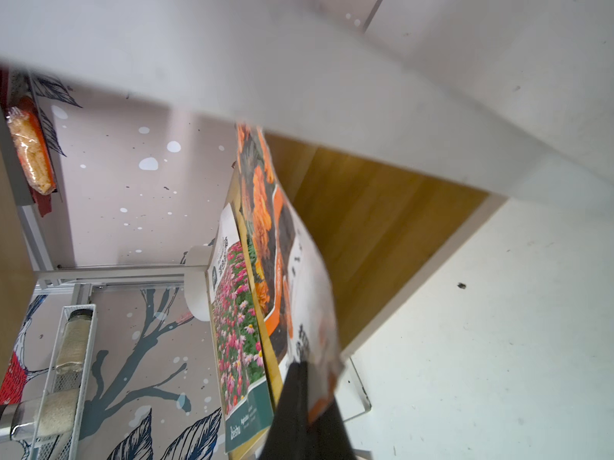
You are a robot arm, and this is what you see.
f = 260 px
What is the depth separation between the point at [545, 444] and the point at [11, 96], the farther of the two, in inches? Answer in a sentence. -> Depth difference is 1.5 in.
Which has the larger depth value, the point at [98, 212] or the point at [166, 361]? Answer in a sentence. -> My answer is the point at [166, 361].
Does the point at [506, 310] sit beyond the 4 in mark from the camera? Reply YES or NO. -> YES
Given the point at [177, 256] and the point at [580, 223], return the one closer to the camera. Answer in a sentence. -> It looks like the point at [580, 223] is nearer.
